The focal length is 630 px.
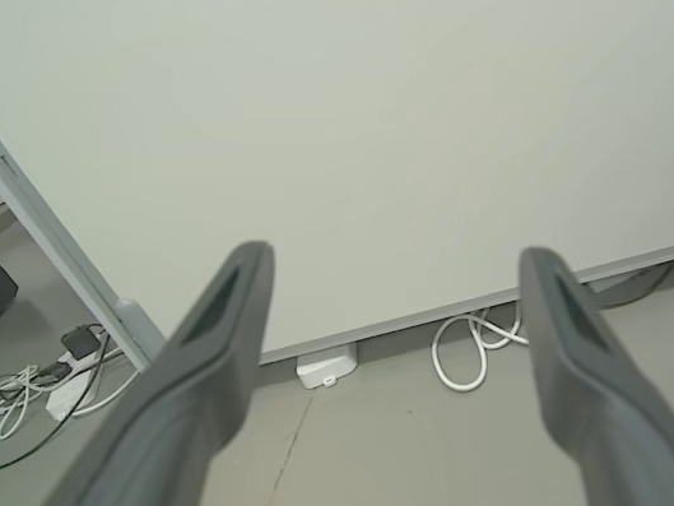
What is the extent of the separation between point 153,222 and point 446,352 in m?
0.457

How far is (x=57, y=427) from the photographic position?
50.98 inches

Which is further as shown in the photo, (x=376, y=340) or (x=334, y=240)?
(x=376, y=340)

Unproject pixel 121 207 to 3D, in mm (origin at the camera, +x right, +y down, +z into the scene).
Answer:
(-298, -64, 903)

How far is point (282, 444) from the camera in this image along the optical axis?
0.928 m

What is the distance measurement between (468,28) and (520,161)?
0.169 metres

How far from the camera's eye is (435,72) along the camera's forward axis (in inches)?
27.18

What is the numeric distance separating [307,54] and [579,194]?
0.362 meters

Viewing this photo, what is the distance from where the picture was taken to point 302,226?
851 millimetres

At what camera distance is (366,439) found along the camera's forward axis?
0.852m

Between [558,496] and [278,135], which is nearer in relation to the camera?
[558,496]

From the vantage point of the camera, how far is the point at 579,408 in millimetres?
78

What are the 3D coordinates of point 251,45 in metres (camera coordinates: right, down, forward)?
(-0.098, -0.238, 0.724)

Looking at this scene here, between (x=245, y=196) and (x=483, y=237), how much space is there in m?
0.318

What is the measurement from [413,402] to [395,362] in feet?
0.330

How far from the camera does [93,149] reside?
0.857m

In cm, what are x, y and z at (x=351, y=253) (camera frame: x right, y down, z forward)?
(1.9, 0.0, 85.8)

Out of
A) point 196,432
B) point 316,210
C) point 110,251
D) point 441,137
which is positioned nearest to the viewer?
point 196,432

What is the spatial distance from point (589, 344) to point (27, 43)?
0.860 m

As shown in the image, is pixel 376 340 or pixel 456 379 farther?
pixel 376 340

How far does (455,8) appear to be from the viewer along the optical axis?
2.121 ft

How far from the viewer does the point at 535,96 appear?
2.224ft

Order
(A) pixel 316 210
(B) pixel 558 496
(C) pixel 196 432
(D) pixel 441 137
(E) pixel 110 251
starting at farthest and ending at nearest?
(E) pixel 110 251 > (A) pixel 316 210 > (D) pixel 441 137 > (B) pixel 558 496 > (C) pixel 196 432
